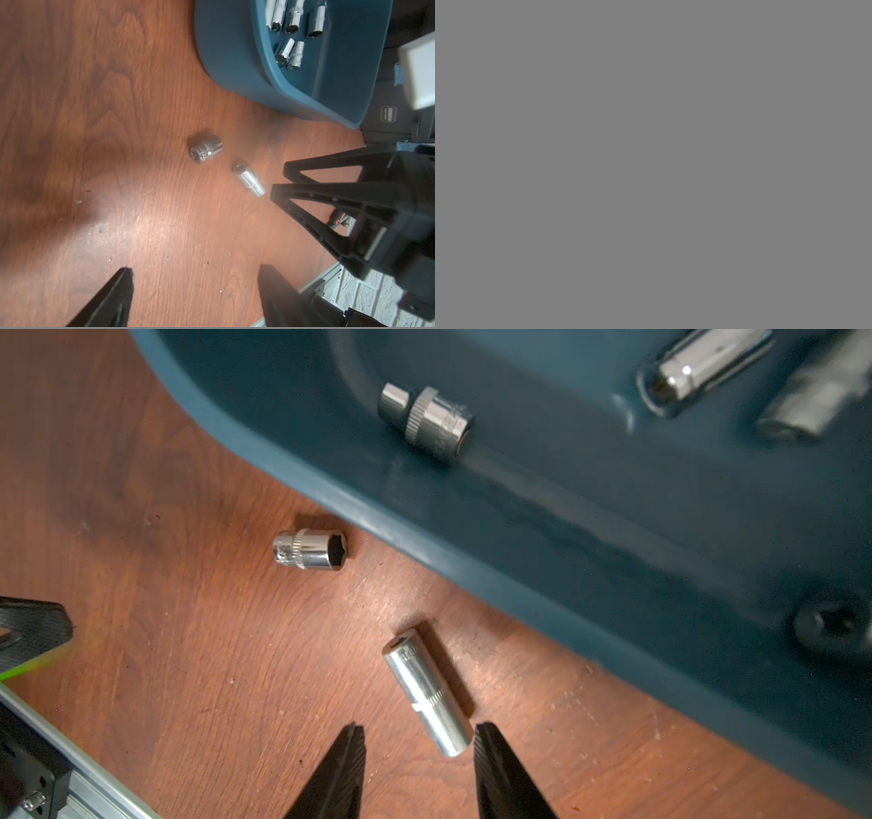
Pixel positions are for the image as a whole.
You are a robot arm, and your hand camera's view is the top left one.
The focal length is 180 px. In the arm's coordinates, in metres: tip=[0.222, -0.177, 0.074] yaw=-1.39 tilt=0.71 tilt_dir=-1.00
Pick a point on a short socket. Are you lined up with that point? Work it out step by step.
Short socket: at (206, 148)
Spot straight below the gripper: (148, 220)
Gap right in the image ≈ 0.045 m
Gap up in the image ≈ 0.051 m
Image right, in the arm's axes = (cos(yaw), sin(yaw)) = (cos(-1.39), sin(-1.39)) = (0.180, -0.984)
Image up, in the arm's axes = (-sin(yaw), cos(yaw)) = (0.984, 0.180)
Move = gap right × image right + gap up × image up = 0.045 × (0.180, -0.984) + 0.051 × (0.984, 0.180) = (0.058, -0.035) m
Target = tip + move = (0.222, -0.177) + (0.058, -0.035) = (0.280, -0.212) m
Distance to move = √(0.058² + (-0.035)²) = 0.068 m
Lined up (within 0.02 m)? 0.068 ≥ 0.02, so no
